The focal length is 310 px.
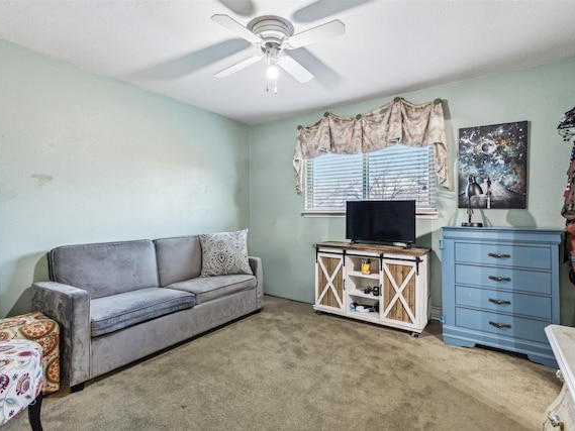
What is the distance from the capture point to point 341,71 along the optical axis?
2.81m

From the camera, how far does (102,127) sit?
9.41ft

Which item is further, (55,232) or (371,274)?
(371,274)

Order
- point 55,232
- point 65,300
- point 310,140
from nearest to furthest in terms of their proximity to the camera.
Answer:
1. point 65,300
2. point 55,232
3. point 310,140

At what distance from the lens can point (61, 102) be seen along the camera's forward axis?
257cm

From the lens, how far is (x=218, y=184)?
4125 mm

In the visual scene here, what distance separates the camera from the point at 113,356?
2.16 m

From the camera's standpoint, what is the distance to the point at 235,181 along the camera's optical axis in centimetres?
440

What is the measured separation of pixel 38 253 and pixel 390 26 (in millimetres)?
3217

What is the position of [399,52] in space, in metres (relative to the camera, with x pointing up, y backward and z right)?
(1.31, -2.50, 0.90)

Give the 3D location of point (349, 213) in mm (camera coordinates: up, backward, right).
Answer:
(23, -3535, 703)

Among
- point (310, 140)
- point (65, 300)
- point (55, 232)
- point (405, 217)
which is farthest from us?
point (310, 140)

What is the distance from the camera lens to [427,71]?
112 inches

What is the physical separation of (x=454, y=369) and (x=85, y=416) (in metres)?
2.49

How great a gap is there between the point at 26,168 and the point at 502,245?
3900 millimetres

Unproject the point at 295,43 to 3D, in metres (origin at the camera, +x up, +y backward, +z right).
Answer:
(1.13, -2.01, 0.05)

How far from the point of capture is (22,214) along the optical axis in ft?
7.74

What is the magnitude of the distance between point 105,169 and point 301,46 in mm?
2130

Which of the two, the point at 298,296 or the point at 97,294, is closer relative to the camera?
the point at 97,294

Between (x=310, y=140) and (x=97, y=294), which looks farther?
(x=310, y=140)

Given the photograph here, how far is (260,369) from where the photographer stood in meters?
2.29

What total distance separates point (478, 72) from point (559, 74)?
0.60 metres

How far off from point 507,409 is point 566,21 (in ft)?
8.27
